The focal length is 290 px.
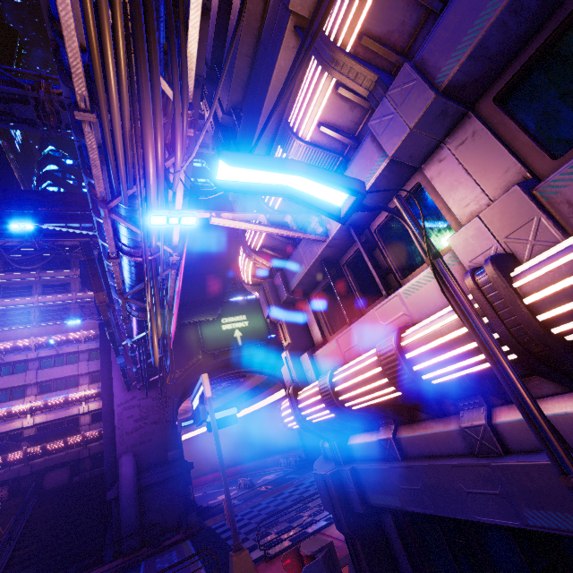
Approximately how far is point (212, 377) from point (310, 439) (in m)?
12.3

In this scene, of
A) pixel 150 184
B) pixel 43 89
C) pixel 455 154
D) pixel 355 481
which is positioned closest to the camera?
pixel 455 154

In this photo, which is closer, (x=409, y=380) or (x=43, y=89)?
(x=409, y=380)

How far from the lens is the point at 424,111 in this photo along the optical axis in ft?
11.8

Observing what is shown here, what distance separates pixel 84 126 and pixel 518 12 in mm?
7272

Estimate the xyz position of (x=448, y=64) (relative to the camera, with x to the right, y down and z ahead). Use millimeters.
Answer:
(1924, -2624, 3393)

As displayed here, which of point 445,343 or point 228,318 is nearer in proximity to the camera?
point 445,343

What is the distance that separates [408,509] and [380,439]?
3.44ft

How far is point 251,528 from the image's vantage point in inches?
629

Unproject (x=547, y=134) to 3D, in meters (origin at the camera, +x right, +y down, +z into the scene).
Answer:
(2.92, -1.70, 3.21)

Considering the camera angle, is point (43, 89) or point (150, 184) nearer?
point (150, 184)

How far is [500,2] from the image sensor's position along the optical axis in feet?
9.48

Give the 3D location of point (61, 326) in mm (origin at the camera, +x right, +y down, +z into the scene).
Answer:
(-29866, 5284, 38000)

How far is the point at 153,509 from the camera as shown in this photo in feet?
70.1

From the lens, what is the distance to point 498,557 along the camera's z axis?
411cm

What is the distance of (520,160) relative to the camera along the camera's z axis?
3.26m

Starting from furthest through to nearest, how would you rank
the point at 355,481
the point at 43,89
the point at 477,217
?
the point at 43,89, the point at 355,481, the point at 477,217

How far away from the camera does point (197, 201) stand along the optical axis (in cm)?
1501

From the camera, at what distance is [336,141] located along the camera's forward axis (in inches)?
219

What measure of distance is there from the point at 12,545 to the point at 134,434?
10168 mm

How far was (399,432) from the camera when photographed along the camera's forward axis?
16.5 feet

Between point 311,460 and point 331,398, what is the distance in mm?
29691

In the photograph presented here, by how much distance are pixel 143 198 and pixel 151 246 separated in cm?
124
